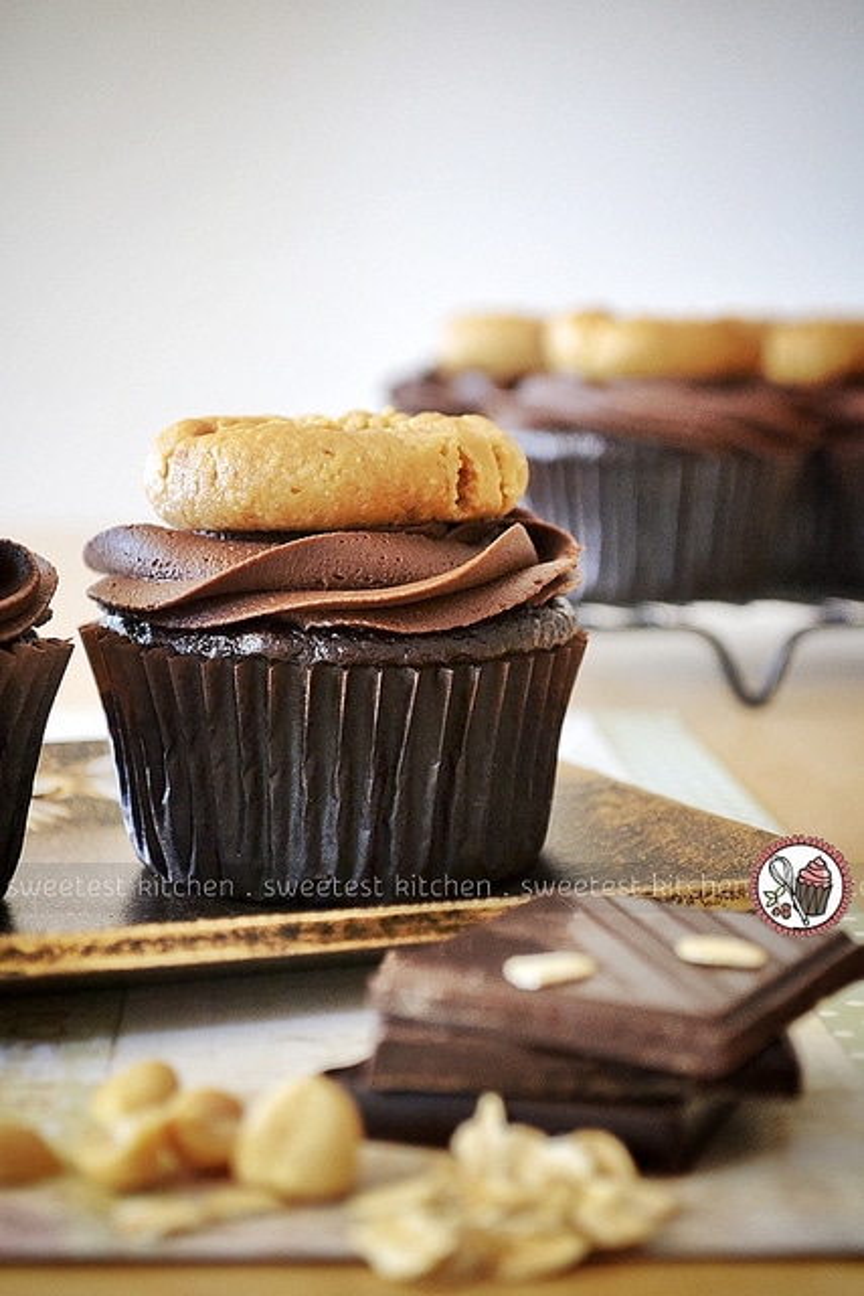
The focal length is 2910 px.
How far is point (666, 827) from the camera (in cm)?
42.6
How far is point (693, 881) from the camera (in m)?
0.40
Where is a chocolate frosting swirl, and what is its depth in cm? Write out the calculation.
Pixel: (332, 576)
Edge pixels: (90, 592), (575, 568)
Size in the image = √((575 - 90)² + (592 - 568)²) = 486 px
Physical size ≈ 6.5 cm
Depth = focal length · physical size / size in the image = 2910 · 6.5 / 486 = 38.9 cm
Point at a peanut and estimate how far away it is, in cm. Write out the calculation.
Pixel: (300, 1141)
Edge pixels: (235, 1175), (357, 1110)
Size in the image = √((357 - 235)² + (1175 - 1110)²) = 138 px
Physical size ≈ 1.5 cm
Depth = focal length · physical size / size in the image = 2910 · 1.5 / 138 = 31.6 cm
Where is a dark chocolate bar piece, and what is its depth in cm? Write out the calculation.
Pixel: (553, 1070)
Edge pixels: (371, 1058), (800, 1086)
Size in the image = √((800 - 371)² + (1086 - 1058)²) = 430 px
Physical size ≈ 4.8 cm
Depth = focal length · physical size / size in the image = 2910 · 4.8 / 430 = 32.5 cm
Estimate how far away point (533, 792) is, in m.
0.41
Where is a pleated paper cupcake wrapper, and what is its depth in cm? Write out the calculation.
Pixel: (332, 768)
Edge pixels: (118, 760), (551, 780)
Size in the image = √((551 - 118)² + (780 - 760)²) = 433 px
Physical size ≈ 5.9 cm
Depth = focal length · physical size / size in the image = 2910 · 5.9 / 433 = 39.7 cm
